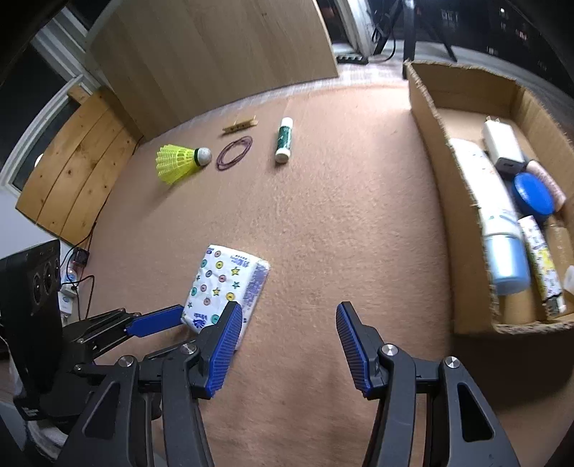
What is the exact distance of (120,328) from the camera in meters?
0.139

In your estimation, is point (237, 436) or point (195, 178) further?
point (195, 178)

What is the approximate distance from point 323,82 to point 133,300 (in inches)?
17.45

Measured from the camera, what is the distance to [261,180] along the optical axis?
231 millimetres

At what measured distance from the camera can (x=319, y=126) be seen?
0.236 metres

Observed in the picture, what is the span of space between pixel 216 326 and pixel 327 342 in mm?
83

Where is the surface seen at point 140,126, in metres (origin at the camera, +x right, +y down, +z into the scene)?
(-0.426, -0.353, 0.462)

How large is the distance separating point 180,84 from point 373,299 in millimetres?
529

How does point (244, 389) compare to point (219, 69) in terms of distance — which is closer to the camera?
point (244, 389)

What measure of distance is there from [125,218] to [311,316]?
0.409 meters

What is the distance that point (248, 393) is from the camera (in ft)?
0.480

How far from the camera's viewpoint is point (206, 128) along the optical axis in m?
0.354

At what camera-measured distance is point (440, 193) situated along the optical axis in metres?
0.146

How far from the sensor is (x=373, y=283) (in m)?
0.148

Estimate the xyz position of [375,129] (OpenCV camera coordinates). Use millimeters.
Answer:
(96, -131, 203)

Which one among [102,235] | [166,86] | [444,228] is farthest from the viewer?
[102,235]

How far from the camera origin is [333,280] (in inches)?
6.31
